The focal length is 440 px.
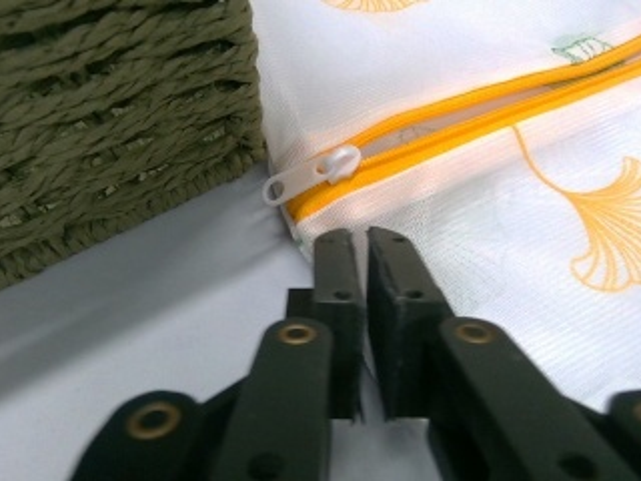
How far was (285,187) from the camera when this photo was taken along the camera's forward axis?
0.364 ft

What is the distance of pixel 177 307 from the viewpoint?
0.11m

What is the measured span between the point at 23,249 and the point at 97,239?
0.056 ft

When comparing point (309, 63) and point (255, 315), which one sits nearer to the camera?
point (255, 315)

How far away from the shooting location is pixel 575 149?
0.13 metres

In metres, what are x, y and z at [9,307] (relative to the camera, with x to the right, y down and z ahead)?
(-0.081, 0.017, 0.110)

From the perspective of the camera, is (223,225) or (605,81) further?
(605,81)

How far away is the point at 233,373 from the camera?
107 millimetres

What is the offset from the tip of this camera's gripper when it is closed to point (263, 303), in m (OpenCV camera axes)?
(-0.023, 0.009, 0.002)

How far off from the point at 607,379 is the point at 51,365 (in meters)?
0.13

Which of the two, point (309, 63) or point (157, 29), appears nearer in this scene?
point (157, 29)

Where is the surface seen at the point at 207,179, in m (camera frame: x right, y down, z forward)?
(-0.032, -0.017, 0.122)

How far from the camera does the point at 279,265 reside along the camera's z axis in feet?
0.39

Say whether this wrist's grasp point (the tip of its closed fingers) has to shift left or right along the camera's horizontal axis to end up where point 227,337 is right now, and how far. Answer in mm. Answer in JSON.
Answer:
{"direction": "left", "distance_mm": 32}

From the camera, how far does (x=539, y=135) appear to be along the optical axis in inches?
5.18

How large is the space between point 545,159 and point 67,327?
14.0 centimetres

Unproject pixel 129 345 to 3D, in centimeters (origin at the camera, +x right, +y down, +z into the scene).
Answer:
(-4.9, 2.7, 10.9)

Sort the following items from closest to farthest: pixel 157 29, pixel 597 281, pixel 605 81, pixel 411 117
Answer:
pixel 157 29 < pixel 597 281 < pixel 411 117 < pixel 605 81

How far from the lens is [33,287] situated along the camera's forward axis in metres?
0.11

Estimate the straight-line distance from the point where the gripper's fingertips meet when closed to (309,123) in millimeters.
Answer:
42

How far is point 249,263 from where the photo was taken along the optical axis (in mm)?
121

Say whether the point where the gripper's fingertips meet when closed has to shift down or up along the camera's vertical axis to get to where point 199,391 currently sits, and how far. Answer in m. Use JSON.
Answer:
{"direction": "down", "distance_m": 0.029}

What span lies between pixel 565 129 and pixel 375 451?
4.37 inches

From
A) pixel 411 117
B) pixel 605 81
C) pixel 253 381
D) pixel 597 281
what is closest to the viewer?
pixel 253 381

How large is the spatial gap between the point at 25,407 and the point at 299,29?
13.7 cm

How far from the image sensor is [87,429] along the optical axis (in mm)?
100

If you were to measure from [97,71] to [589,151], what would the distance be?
0.14 meters
